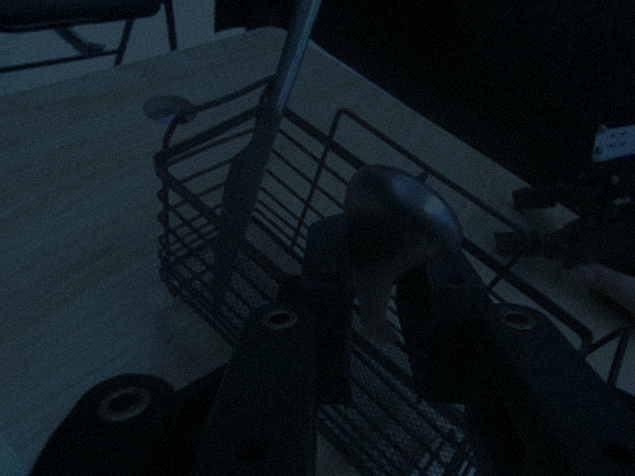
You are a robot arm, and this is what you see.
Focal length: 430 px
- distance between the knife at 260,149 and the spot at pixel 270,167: 17.2 cm
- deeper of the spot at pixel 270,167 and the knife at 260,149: the spot at pixel 270,167
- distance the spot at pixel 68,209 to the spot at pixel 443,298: 32.2 cm
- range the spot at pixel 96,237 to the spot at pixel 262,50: 34.8 cm
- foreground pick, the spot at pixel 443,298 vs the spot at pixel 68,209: the spot at pixel 443,298
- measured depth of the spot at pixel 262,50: 55.1 cm
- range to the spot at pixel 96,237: 31.2 cm
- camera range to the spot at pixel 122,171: 35.8 cm
